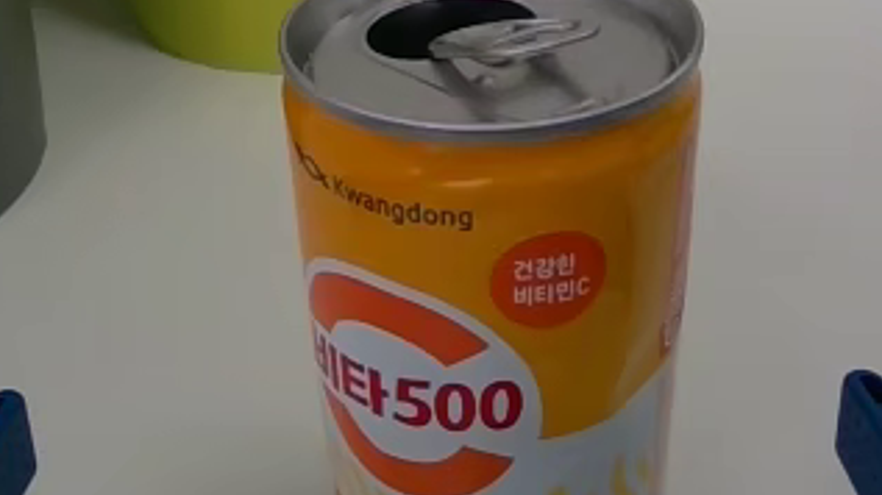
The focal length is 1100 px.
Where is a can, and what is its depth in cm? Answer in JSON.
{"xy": [491, 376], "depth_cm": 13.1}
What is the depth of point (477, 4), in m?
0.148
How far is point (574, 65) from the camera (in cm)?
13.2
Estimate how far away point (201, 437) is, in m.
0.255
